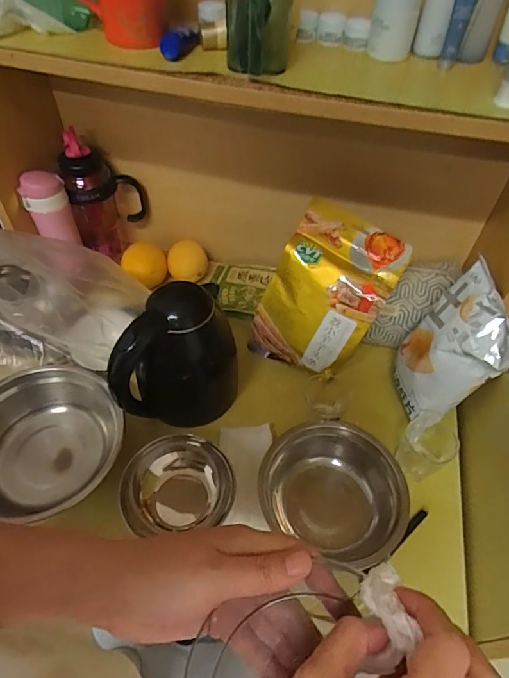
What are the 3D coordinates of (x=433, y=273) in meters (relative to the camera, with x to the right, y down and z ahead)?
(0.296, -0.108, 0.720)

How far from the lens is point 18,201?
2.417 ft

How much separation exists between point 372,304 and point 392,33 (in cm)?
33.7

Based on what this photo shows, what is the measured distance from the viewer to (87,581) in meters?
0.253

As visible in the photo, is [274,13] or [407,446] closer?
[274,13]

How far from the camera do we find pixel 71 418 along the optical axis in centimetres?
69.7

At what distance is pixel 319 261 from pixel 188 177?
1.151 ft

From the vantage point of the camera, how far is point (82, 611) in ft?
0.847

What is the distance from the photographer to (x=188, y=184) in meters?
0.850

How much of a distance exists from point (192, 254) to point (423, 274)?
1.433ft

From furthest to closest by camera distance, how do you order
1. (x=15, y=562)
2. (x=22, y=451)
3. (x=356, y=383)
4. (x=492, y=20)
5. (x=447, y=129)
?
(x=356, y=383) → (x=22, y=451) → (x=492, y=20) → (x=447, y=129) → (x=15, y=562)

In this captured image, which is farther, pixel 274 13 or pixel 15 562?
pixel 274 13

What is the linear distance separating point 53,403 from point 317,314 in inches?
17.36

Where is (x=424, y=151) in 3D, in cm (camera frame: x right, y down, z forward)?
(25.8, -28.5, 66.1)

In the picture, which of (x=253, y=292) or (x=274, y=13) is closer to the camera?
(x=274, y=13)

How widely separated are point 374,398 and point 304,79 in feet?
1.581

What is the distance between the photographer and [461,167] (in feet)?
2.199

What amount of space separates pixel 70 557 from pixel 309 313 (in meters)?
0.489

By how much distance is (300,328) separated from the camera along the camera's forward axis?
688mm

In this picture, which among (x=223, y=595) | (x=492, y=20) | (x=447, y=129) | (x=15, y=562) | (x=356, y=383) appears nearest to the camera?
(x=223, y=595)

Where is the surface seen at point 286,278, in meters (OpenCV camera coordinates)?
(0.049, -0.093, 0.665)

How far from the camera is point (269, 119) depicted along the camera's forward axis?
693 mm

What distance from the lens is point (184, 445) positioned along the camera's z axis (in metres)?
0.590
